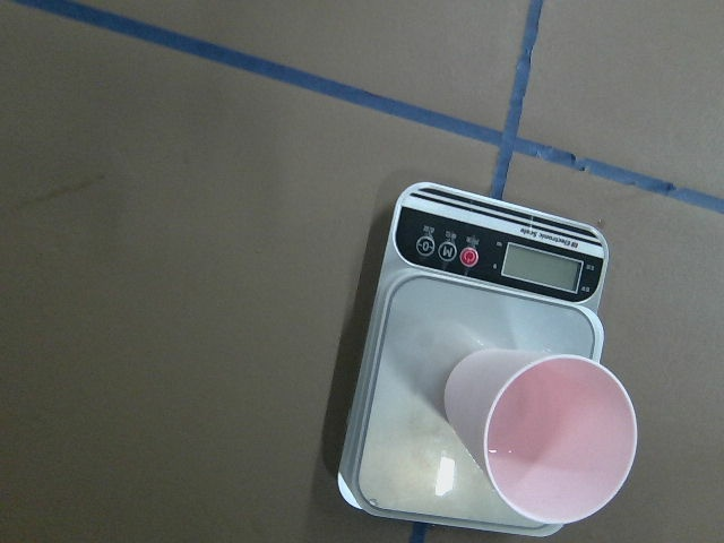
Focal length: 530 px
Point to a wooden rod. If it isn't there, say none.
none
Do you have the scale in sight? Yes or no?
Yes
